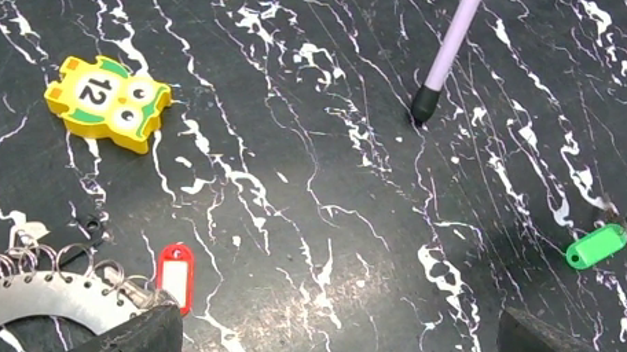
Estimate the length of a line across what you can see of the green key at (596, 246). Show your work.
True size ≈ 5.1 cm
Edges: (568, 262), (626, 230)
Size in the image = √((626 - 568)² + (262 - 230)²) = 66 px
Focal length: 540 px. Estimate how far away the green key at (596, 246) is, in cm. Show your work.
Distance from the camera = focal length × true size / size in the image = 540 × 5.1 / 66 = 41.7 cm
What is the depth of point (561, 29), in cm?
52.2
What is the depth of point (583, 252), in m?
0.425
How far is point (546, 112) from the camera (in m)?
0.480
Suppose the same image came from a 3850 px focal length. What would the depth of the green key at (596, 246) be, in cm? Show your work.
Distance from the camera = focal length × true size / size in the image = 3850 × 5.1 / 66 = 297.5 cm
